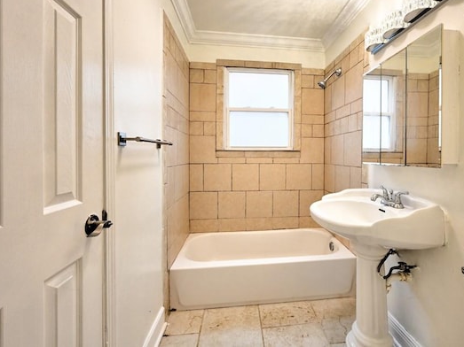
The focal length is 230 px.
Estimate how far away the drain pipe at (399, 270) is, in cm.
131.8
